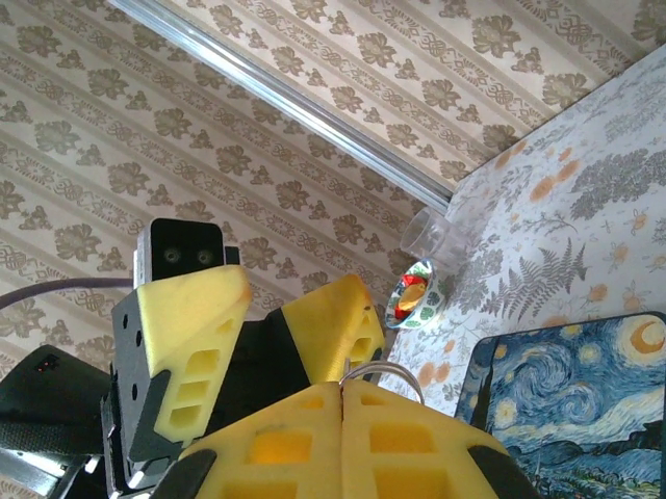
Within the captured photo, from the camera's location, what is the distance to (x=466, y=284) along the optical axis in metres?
0.609

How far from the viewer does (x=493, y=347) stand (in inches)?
13.77

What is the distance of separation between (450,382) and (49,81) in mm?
849

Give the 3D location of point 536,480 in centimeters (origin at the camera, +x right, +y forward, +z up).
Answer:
(12.3, 24.6, -14.2)

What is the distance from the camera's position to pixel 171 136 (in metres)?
0.781

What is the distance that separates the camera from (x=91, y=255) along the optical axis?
68.5 centimetres

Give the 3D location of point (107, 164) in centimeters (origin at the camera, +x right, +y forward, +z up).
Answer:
(-41.4, 73.1, 15.3)

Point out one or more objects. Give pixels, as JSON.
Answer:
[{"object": "silvery key ring", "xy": [381, 368]}]

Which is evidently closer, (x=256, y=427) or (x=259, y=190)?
(x=256, y=427)

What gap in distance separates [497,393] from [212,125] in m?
0.719

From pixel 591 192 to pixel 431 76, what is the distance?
0.347 metres

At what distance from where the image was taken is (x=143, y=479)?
5.58 inches

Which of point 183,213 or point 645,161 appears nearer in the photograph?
point 645,161

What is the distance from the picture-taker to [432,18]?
597 mm

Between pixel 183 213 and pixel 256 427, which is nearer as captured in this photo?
pixel 256 427

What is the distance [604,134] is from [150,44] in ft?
2.682

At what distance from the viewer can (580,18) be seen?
0.512 m

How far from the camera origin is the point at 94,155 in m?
0.727
